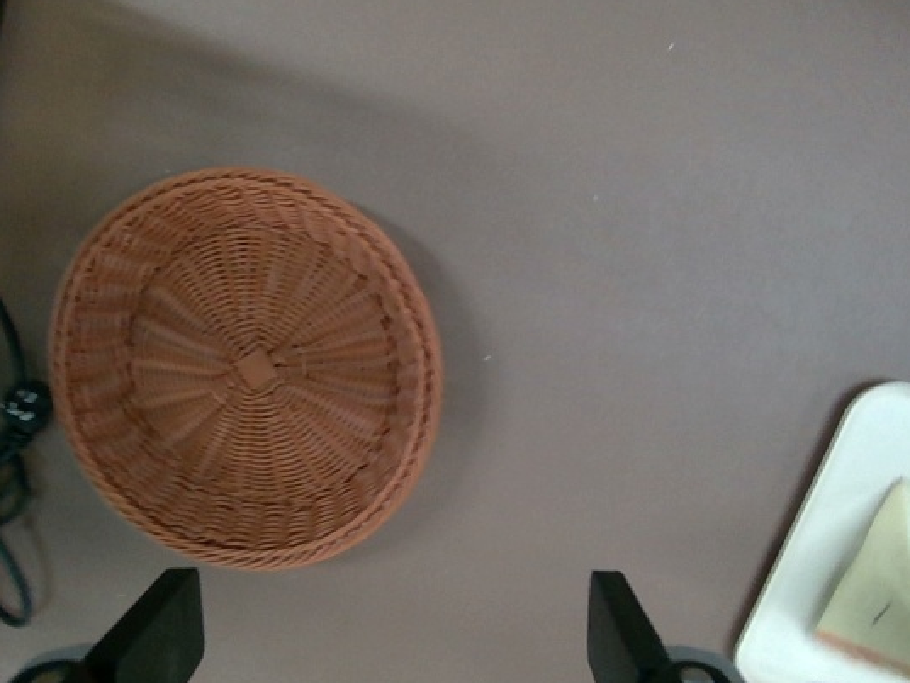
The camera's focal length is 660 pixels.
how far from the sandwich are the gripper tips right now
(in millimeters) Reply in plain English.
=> The sandwich is 442 millimetres away.
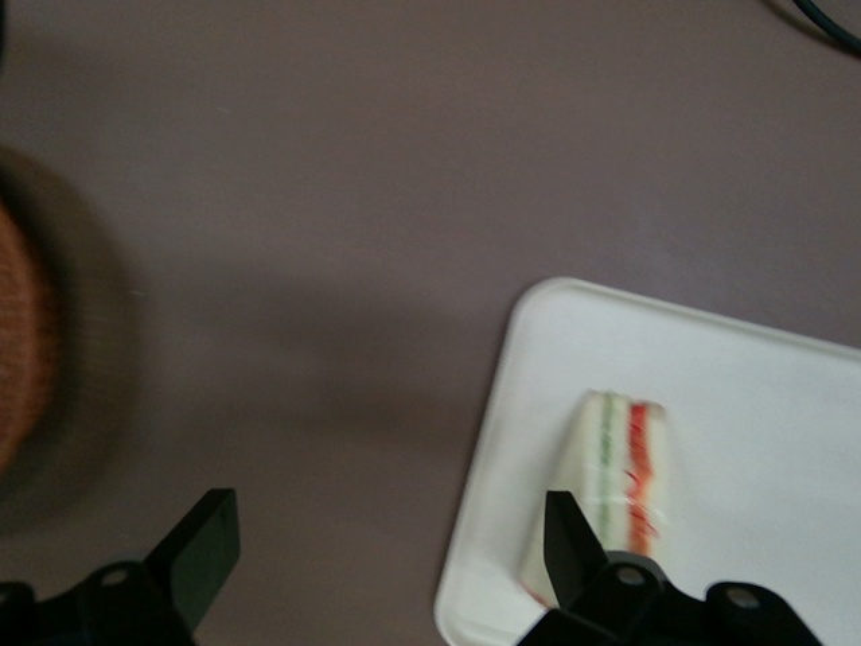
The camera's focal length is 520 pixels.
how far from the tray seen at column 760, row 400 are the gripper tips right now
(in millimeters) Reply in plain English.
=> The tray is 280 millimetres away.
